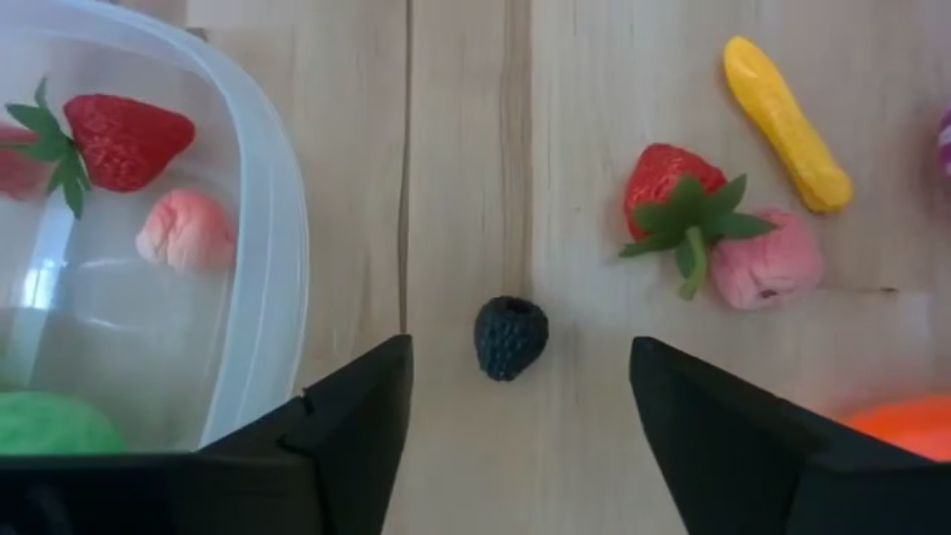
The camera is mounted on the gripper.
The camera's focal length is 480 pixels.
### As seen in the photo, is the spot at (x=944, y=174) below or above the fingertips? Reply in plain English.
In the photo, the spot at (x=944, y=174) is above the fingertips.

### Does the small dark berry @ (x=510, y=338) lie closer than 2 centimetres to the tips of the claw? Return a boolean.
False

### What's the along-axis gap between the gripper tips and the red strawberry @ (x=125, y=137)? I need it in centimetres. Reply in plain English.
Looking down the gripper's axis, the fingertips are behind the red strawberry @ (x=125, y=137) by 5.6 centimetres.

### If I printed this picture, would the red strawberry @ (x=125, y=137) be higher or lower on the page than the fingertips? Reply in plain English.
The red strawberry @ (x=125, y=137) is higher in the picture.

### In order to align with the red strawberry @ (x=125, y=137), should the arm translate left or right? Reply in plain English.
The side of the gripper that the red strawberry @ (x=125, y=137) is on is the left.

